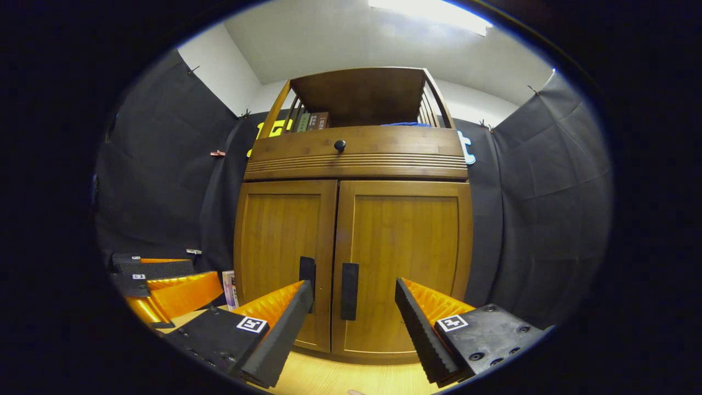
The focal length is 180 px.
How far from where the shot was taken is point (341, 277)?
0.980 feet

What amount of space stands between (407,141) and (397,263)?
0.942 ft

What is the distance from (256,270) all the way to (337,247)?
0.212m

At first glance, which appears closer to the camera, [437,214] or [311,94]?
[437,214]

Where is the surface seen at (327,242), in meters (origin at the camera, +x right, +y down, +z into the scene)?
(-0.048, 0.089, 0.328)

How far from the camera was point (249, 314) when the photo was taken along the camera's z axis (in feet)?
0.240

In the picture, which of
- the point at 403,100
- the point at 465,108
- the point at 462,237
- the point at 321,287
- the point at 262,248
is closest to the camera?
the point at 462,237

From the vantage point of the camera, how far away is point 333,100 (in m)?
0.703

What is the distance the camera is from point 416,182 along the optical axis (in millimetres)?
322

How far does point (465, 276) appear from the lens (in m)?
0.261

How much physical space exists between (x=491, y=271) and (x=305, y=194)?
3.691 ft

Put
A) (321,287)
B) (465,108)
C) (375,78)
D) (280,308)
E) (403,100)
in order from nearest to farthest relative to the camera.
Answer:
(280,308)
(321,287)
(375,78)
(403,100)
(465,108)

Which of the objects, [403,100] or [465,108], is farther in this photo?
[465,108]

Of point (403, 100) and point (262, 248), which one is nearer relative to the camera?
point (262, 248)

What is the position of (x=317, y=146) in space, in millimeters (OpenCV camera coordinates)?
(-81, -147, 390)

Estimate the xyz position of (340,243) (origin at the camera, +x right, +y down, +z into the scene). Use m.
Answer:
(-0.021, 0.090, 0.321)

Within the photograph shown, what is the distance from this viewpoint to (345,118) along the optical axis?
2.738 feet

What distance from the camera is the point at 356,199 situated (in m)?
0.336

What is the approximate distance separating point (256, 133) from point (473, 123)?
1.529 meters

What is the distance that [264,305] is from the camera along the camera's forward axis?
0.088 meters

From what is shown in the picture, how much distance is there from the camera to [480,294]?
716mm

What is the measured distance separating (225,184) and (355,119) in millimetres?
856

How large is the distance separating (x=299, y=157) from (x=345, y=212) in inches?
7.41
